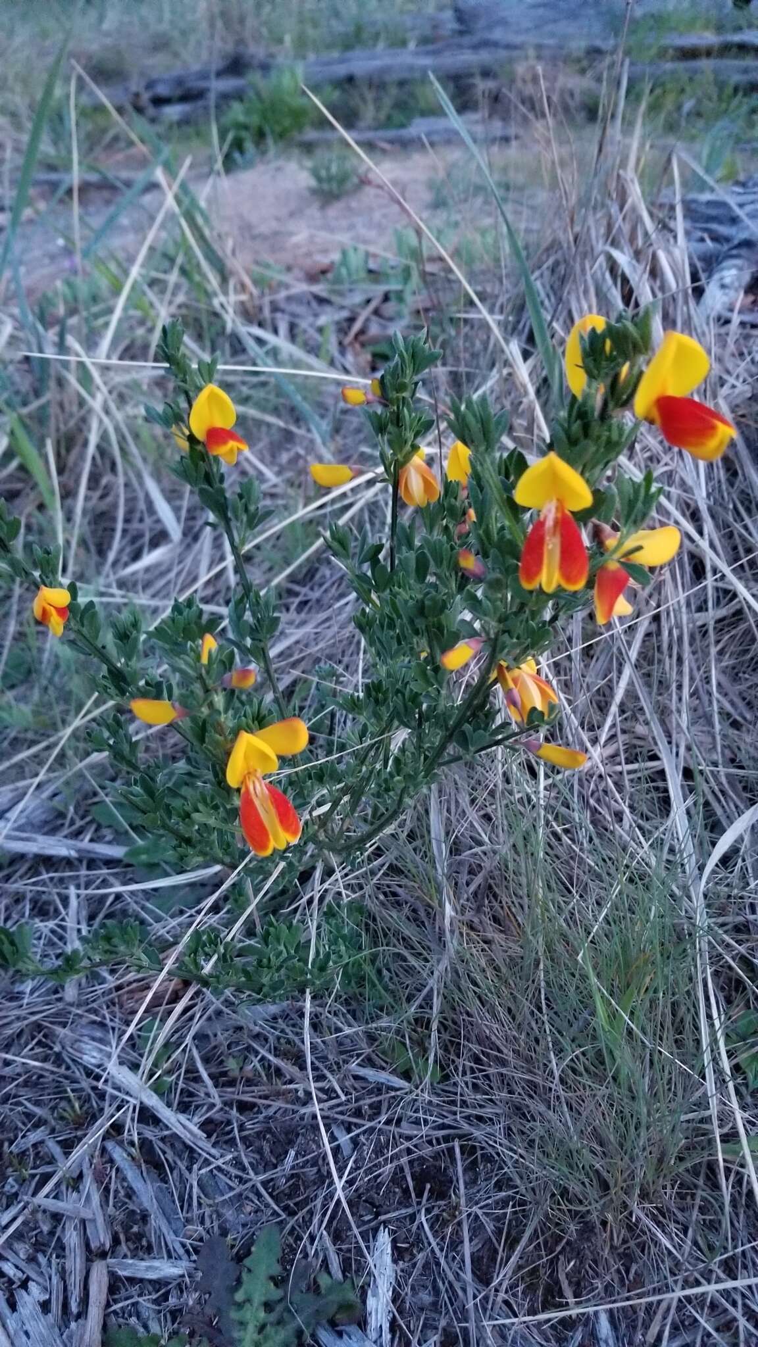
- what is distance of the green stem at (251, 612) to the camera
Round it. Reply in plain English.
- 48 cm from the camera.
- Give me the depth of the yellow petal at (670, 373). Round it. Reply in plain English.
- Around 36 cm.
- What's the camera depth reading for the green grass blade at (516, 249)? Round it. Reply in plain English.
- About 61 cm from the camera.
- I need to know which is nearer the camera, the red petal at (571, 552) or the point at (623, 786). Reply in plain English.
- Should be the red petal at (571, 552).
